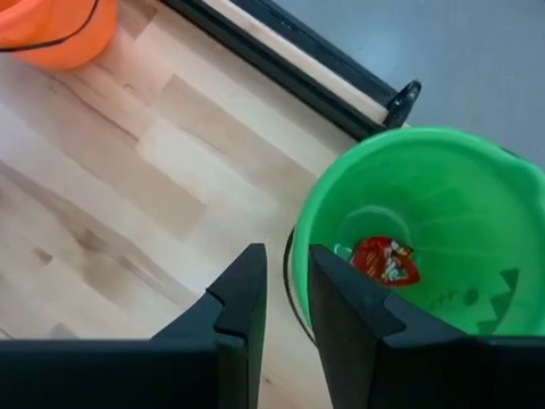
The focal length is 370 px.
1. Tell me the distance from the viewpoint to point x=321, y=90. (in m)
0.355
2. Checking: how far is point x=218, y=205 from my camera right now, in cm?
36.4
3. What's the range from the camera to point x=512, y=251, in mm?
260
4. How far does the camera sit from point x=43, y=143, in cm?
36.5
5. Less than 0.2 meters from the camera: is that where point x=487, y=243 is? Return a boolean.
false
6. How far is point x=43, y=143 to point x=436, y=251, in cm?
39.6
